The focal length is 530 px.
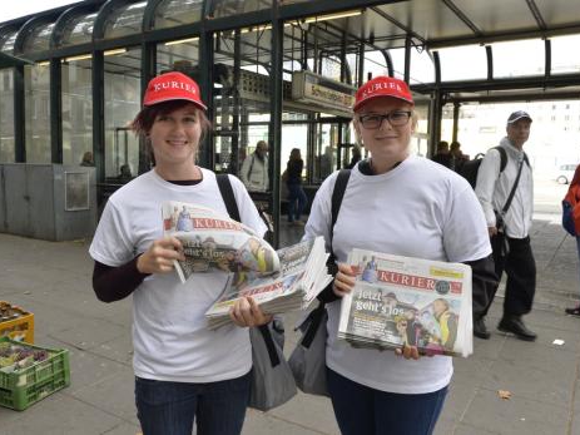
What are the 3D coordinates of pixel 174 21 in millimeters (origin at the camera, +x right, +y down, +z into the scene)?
(-1815, -3073, 8315)

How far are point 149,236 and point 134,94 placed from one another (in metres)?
9.12

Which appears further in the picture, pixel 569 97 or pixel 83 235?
pixel 569 97

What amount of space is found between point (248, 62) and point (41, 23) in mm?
5397

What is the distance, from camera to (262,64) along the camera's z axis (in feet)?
27.6

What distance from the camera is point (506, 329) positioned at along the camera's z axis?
4941 millimetres

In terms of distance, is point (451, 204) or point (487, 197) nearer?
point (451, 204)

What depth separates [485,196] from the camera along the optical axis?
4.57 metres

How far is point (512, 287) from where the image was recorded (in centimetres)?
485

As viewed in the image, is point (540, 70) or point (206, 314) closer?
point (206, 314)

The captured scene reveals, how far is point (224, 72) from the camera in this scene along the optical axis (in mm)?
8073

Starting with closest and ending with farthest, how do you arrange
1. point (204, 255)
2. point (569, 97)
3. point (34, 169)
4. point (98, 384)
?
point (204, 255)
point (98, 384)
point (34, 169)
point (569, 97)

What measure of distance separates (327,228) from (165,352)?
2.36 ft

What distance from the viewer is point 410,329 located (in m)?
1.58

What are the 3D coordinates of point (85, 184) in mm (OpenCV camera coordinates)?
(-3722, -593, 9543)

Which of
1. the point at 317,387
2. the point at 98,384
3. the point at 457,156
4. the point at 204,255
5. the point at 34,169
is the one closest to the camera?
the point at 204,255

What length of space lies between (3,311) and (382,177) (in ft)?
11.6

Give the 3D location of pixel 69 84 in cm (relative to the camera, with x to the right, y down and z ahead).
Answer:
(-442, -266, 1048)

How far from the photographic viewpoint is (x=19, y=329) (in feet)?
13.0

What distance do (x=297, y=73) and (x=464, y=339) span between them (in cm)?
644

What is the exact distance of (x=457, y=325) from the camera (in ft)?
5.12

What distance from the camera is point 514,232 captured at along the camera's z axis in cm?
466

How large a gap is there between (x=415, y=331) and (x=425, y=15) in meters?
9.28
